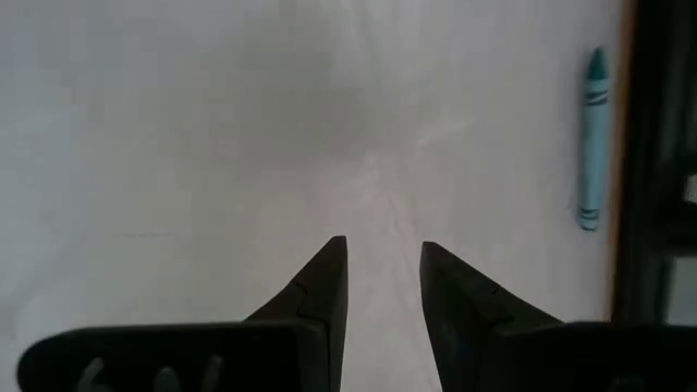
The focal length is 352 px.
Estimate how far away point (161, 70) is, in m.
0.129
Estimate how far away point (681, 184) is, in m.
0.176
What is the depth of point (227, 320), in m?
0.168
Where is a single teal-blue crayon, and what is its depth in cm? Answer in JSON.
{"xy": [590, 137], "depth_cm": 17.2}
